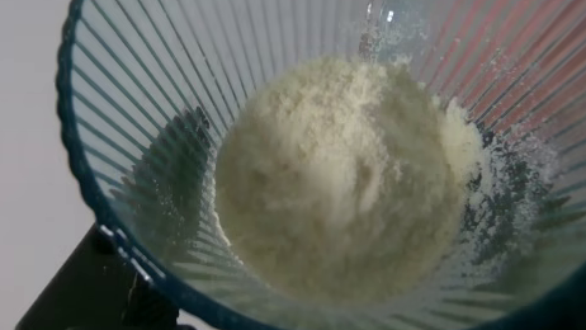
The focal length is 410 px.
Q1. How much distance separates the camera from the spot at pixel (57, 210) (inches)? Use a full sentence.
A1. In this image, the depth of the spot at pixel (57, 210) is roughly 13.1 inches.

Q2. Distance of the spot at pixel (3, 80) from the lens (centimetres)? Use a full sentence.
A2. The distance between the lens and the spot at pixel (3, 80) is 35.3 centimetres.

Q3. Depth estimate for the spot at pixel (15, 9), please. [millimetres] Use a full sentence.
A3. The estimated depth of the spot at pixel (15, 9) from the camera is 356 millimetres.

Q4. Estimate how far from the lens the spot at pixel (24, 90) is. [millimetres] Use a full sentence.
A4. The estimated depth of the spot at pixel (24, 90) from the camera is 348 millimetres.

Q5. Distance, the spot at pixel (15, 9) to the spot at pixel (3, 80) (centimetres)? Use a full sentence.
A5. Measured in 3D, the distance from the spot at pixel (15, 9) to the spot at pixel (3, 80) is 6.5 centimetres.

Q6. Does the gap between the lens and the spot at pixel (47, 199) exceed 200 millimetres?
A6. yes

